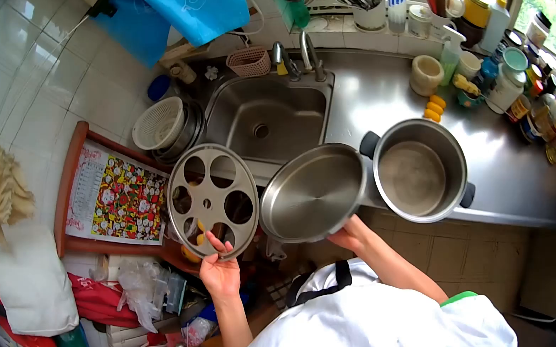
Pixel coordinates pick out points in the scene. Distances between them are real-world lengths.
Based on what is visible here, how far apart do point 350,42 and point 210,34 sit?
501mm

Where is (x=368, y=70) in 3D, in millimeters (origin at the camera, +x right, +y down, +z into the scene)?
(407, -456, 833)

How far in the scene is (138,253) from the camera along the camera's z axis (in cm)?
80.7

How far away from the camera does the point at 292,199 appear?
0.503 metres

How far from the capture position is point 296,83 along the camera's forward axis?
79.9 cm

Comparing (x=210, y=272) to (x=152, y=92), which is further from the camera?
(x=152, y=92)

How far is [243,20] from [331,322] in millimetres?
595

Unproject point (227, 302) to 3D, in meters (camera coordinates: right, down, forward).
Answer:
(-0.096, 0.247, 0.357)

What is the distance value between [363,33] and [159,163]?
0.939 m

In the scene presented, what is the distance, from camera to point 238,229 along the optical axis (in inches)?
16.08

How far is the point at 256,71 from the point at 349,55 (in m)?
0.397

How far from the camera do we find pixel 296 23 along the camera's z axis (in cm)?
66.9

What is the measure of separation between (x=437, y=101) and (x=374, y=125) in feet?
2.015

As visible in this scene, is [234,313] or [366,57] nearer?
[234,313]

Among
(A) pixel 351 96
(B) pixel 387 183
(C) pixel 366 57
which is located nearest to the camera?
(B) pixel 387 183

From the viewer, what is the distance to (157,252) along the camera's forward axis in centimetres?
86.6

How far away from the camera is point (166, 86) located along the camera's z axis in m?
0.796

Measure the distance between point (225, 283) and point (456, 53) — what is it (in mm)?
887

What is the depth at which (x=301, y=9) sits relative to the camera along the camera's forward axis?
2.014 feet

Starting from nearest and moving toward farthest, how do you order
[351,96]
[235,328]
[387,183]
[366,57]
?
[235,328] → [387,183] → [366,57] → [351,96]

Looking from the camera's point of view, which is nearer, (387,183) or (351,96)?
(387,183)

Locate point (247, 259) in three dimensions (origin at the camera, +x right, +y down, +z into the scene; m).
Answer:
(-0.178, 0.502, 1.187)

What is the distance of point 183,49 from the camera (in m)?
0.579
